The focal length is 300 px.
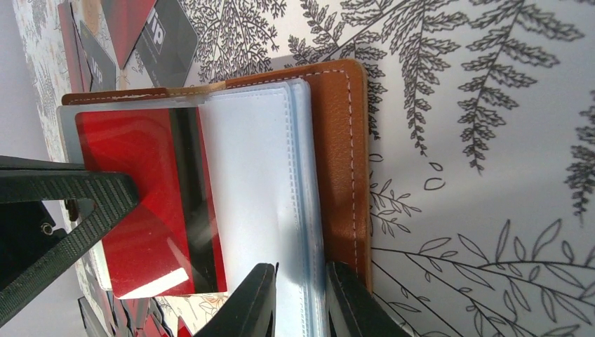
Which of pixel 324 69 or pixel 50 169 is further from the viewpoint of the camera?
pixel 50 169

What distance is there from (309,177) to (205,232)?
0.063 metres

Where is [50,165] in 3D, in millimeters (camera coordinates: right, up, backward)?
(-107, 3, -128)

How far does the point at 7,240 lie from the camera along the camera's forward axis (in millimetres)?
130

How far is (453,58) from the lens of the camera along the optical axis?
6.4 centimetres

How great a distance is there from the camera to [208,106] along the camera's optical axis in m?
0.113

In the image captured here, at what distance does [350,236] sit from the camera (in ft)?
0.291

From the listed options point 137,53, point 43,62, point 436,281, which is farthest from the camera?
point 43,62

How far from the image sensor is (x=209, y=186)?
0.123m

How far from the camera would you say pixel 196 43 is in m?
0.134

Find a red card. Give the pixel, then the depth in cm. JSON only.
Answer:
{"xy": [147, 232], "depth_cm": 13.1}

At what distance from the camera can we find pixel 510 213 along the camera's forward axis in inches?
2.43

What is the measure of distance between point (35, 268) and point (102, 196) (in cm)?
3.6

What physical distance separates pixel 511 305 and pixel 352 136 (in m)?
0.053

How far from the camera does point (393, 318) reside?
0.087m

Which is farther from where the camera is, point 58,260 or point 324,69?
point 58,260

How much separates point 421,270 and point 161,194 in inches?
4.08

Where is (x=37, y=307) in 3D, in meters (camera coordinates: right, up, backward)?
(-0.553, -0.288, -0.632)
